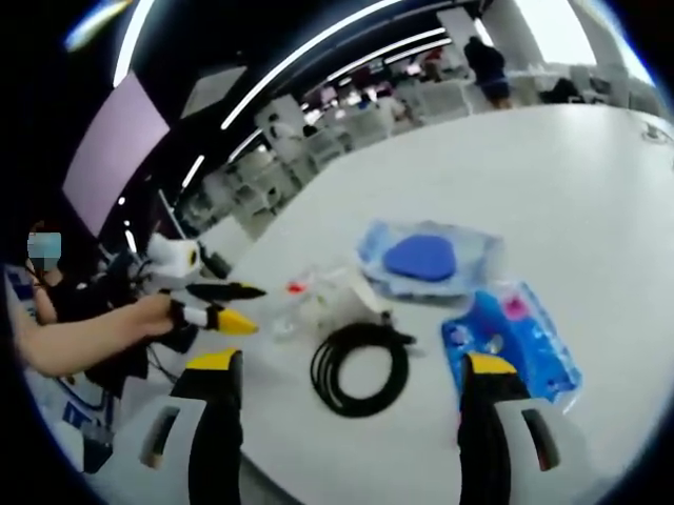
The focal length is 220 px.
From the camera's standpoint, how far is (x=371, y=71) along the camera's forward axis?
2.38m

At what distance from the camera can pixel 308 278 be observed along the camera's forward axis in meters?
0.31

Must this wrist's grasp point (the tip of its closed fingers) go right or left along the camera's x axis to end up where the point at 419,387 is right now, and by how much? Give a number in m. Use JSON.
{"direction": "right", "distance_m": 0.057}

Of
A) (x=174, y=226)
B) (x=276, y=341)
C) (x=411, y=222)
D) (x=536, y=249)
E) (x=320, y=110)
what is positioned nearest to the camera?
(x=536, y=249)

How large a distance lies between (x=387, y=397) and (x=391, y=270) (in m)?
0.17

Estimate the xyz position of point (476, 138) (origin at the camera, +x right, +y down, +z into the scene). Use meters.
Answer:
(0.380, -0.349, 0.510)

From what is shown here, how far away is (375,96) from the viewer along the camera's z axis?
2.68 meters

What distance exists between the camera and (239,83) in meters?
2.92

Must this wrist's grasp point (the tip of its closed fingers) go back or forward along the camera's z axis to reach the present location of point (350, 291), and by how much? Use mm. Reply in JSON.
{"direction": "forward", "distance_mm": 105}

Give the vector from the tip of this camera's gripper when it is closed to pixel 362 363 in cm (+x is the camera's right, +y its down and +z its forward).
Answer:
(0.6, 6.4, 10.0)

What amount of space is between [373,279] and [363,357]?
0.12 metres

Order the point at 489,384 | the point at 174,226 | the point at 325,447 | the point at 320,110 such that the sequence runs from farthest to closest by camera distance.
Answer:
the point at 320,110 > the point at 174,226 > the point at 325,447 > the point at 489,384

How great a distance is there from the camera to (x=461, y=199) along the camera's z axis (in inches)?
13.84

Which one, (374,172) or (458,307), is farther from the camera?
(374,172)

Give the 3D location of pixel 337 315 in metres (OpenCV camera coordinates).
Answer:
(-0.011, 0.065, 0.242)

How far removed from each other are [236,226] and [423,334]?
2.21 metres

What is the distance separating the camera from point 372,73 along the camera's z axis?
2.40 m

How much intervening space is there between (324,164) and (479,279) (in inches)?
128.33

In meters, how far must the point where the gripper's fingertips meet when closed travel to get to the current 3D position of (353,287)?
0.11

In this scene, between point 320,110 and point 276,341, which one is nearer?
point 276,341

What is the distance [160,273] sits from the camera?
0.23 metres

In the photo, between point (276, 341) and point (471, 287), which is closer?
point (471, 287)

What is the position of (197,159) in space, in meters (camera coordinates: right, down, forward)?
(-3.585, -2.323, 4.075)

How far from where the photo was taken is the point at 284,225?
0.73 metres

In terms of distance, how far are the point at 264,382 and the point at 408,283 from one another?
247mm

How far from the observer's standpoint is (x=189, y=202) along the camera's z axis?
165.96 inches

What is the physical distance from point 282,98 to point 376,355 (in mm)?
5720
